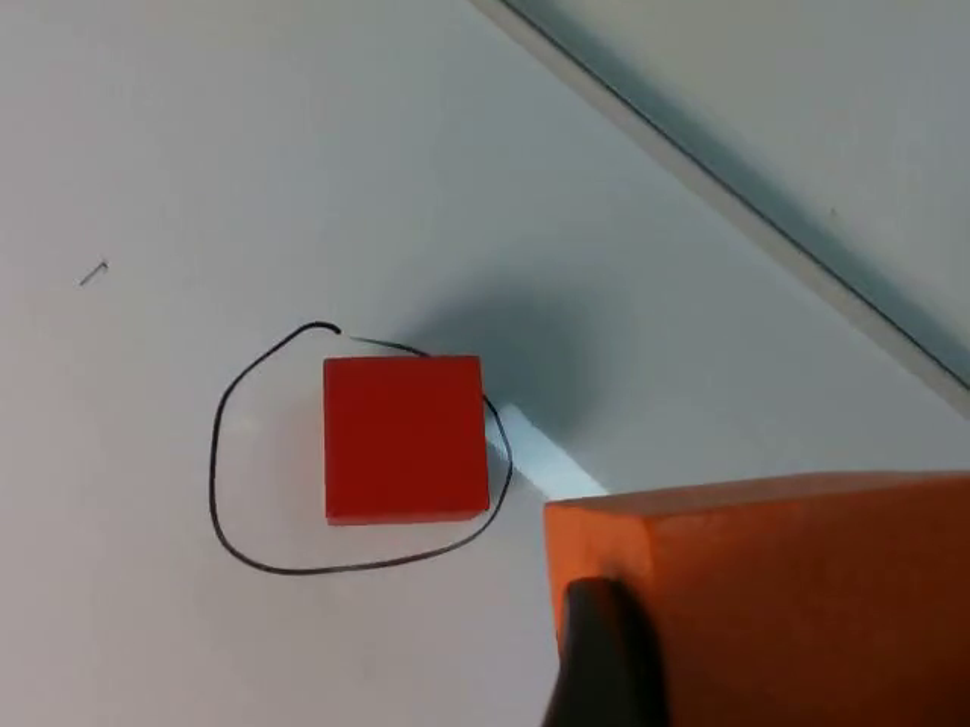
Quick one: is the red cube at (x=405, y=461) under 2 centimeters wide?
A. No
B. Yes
A.
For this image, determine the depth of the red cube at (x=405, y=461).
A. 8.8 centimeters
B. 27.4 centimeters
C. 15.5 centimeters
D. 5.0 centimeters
B.
